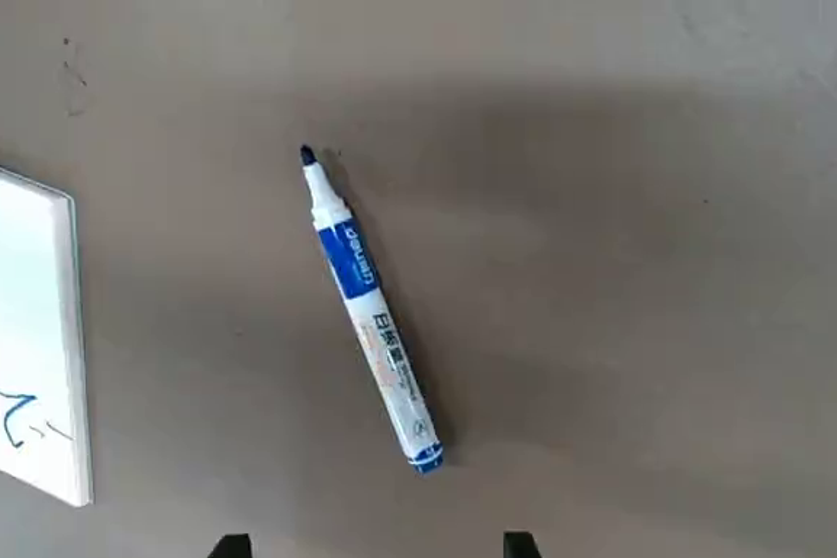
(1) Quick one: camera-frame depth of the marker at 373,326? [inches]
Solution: Close to 8.4 inches.
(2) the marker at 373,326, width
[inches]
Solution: Close to 0.6 inches.
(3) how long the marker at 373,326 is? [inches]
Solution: 5.4 inches.
